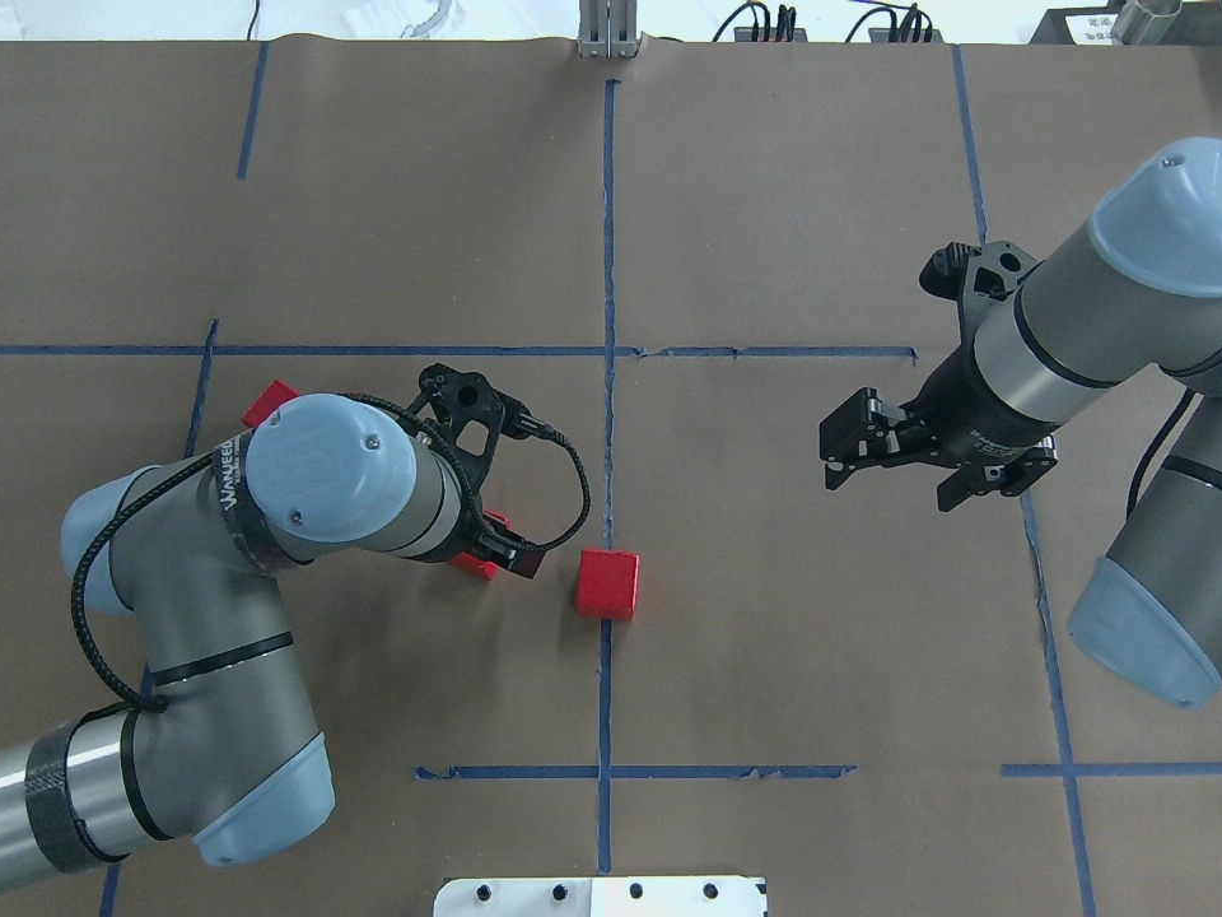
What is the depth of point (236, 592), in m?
0.485
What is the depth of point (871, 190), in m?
0.973
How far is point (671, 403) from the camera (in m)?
0.883
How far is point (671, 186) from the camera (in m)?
0.974
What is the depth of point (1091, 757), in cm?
76.3
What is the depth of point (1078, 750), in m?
0.764
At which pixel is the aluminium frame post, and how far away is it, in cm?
(605, 28), 99.3 cm
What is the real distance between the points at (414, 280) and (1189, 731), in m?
0.839
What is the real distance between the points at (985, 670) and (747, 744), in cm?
22.3
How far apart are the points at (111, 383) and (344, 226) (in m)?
0.281
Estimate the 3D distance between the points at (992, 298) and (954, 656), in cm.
37.9
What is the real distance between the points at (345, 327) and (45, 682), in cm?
41.6
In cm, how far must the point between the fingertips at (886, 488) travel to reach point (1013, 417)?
15.9
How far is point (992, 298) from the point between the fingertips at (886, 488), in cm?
17.8
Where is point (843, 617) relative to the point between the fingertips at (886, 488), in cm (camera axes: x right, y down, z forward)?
-0.1, 12.0, 13.2
